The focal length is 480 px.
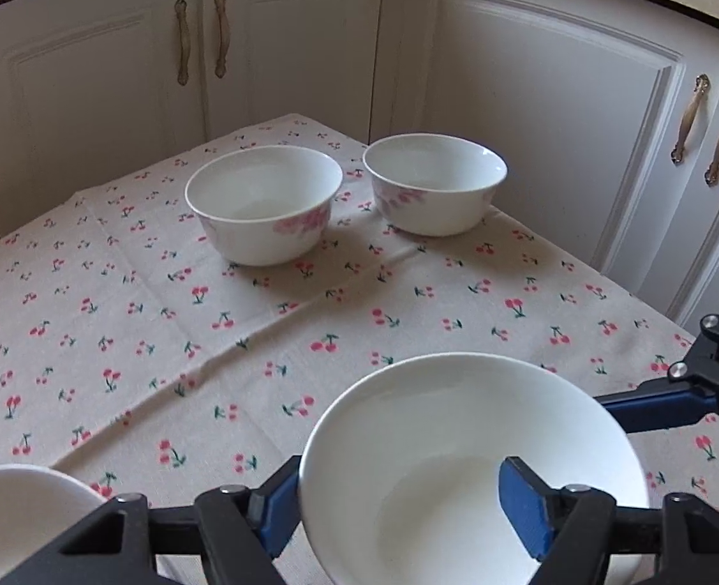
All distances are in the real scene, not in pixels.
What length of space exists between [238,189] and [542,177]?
571 millimetres

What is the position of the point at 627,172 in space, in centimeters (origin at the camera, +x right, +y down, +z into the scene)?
(39.7, -19.5, 62.3)

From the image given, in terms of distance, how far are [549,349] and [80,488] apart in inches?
10.39

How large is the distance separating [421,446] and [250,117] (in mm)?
755

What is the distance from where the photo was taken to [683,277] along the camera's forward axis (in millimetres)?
599

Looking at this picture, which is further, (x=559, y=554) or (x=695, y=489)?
(x=695, y=489)

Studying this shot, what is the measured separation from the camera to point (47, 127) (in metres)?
0.541

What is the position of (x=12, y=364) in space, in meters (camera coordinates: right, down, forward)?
(-0.239, 0.039, 0.259)

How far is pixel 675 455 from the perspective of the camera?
21.4cm

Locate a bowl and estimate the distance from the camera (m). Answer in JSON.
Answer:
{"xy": [466, 467], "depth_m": 0.165}

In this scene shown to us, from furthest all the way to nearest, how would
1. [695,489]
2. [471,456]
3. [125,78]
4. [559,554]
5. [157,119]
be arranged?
[157,119] → [125,78] → [695,489] → [471,456] → [559,554]

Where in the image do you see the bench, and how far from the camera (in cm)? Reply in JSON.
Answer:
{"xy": [96, 333], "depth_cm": 28.2}

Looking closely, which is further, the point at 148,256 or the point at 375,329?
the point at 148,256

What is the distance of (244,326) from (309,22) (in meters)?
0.682

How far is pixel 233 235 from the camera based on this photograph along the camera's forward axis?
291 millimetres

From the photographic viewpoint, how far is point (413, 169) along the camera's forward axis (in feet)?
1.293

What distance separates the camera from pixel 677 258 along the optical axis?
0.599 metres

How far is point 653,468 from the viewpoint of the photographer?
210mm

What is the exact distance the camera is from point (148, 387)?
0.251 metres
